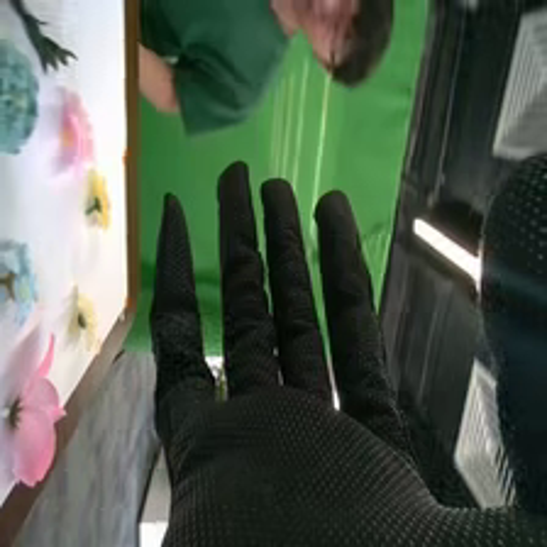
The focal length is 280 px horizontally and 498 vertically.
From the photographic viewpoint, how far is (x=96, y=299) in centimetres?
35.4

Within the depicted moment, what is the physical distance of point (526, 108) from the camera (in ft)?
5.236

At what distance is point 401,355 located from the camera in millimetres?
2536

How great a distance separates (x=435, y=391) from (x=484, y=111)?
1.215m

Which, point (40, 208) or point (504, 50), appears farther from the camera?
point (504, 50)

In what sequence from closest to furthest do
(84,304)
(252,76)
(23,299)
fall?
(23,299) < (84,304) < (252,76)

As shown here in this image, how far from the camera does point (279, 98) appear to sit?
129.8 cm

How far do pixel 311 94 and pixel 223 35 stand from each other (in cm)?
70.5

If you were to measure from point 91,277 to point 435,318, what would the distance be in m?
2.373

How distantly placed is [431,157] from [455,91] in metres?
0.329

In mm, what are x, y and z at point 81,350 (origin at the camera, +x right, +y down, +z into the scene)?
(-232, 53, 326)

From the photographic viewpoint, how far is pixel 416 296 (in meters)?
2.354

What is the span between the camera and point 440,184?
7.368 ft

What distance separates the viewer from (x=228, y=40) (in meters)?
0.690

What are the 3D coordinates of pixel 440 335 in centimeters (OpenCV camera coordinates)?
(128.1, 28.2, 213.4)

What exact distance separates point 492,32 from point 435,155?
0.584 metres

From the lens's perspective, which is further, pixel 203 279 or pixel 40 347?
pixel 203 279

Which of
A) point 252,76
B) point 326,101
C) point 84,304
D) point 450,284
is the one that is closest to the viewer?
point 84,304

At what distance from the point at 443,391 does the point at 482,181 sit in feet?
2.995

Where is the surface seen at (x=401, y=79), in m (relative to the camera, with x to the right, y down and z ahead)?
(0.598, -0.516, 1.308)

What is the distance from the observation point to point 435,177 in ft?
7.498

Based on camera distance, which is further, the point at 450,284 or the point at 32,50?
the point at 450,284

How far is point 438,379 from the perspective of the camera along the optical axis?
2158mm
